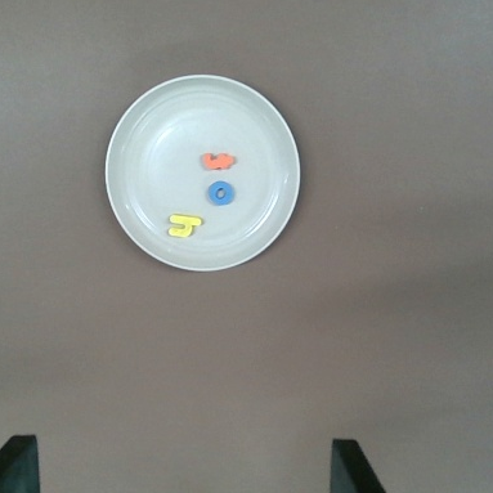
What's the distance between the gripper's fingertips and the beige plate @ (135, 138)?
That's about 40.4 centimetres.
